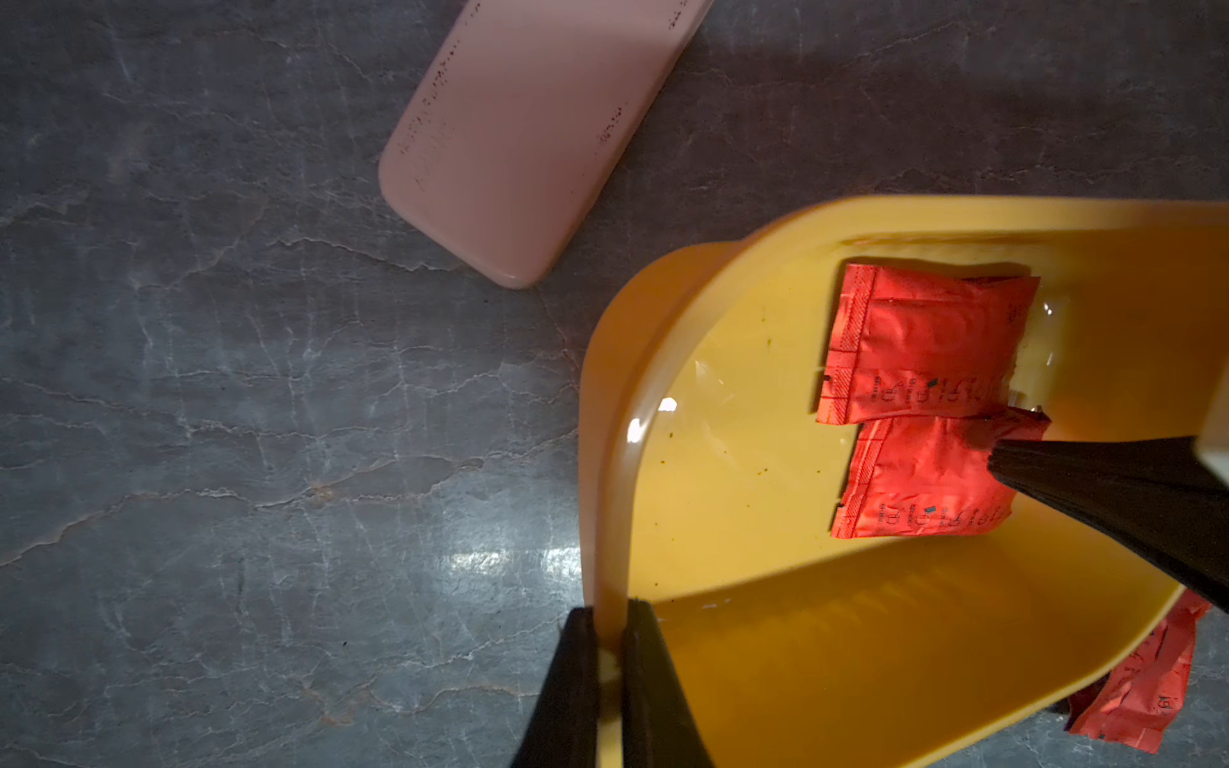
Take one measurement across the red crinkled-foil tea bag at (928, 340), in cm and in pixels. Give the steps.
Actual size ≈ 5.2 cm
Edges: (923, 414), (933, 274)
Size in pixels = sqrt((933 - 923)^2 + (414 - 274)^2) = 140 px
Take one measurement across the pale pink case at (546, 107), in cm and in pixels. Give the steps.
Actual size ≈ 6.9 cm
Edges: (443, 46), (621, 151)
Size in pixels = sqrt((621 - 443)^2 + (151 - 46)^2) = 207 px
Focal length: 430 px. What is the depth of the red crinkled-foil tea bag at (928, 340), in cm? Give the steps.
Distance = focal length * actual size / size in pixels = 430 * 5.2 / 140 = 16.0 cm
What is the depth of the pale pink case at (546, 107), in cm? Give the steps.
Distance = focal length * actual size / size in pixels = 430 * 6.9 / 207 = 14.3 cm
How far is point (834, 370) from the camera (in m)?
0.158
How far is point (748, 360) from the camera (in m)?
0.149
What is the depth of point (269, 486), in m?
0.182
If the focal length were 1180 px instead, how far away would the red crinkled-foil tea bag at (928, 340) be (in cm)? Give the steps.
Distance = focal length * actual size / size in pixels = 1180 * 5.2 / 140 = 43.8 cm
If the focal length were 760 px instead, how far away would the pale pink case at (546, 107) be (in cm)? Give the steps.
Distance = focal length * actual size / size in pixels = 760 * 6.9 / 207 = 25.3 cm
